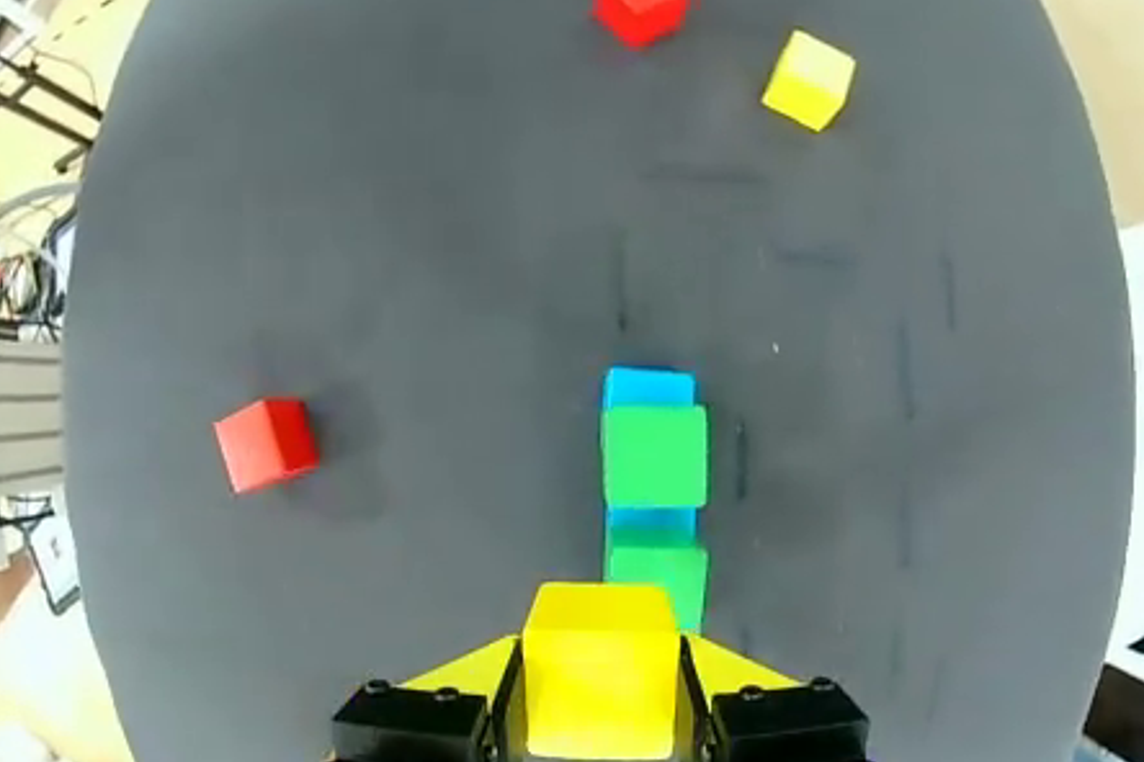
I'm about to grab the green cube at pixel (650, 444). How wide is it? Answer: I'd put it at 0.03 m.
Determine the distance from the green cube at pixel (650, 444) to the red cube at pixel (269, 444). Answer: That's roughly 0.14 m.
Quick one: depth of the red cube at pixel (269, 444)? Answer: The camera is 0.17 m from the red cube at pixel (269, 444).
